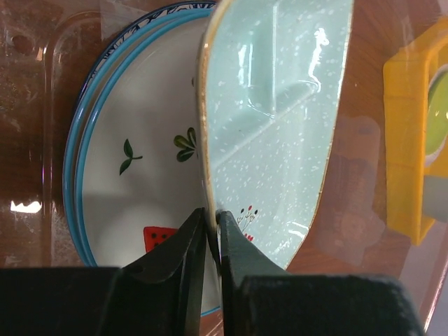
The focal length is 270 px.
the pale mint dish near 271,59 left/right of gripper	right
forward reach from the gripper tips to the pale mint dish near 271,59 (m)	0.083
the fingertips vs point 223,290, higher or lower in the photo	higher
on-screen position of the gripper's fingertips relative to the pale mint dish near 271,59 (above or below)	below
